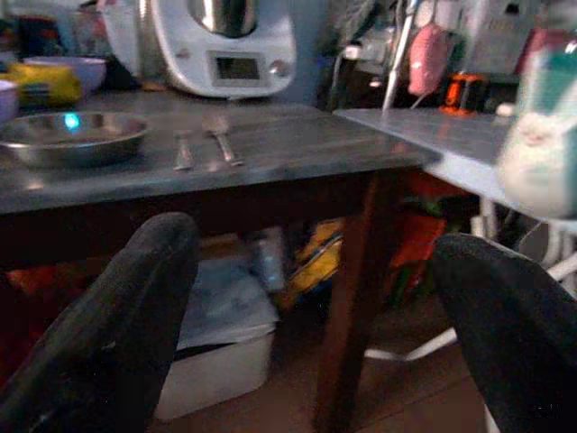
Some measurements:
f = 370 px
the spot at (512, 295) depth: 0.070 m
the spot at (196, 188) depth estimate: 0.387 m
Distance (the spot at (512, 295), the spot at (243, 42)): 0.818 m
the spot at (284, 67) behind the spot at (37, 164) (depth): 0.426 m
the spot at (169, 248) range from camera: 0.080 m
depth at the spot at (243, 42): 0.777 m
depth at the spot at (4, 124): 0.390 m
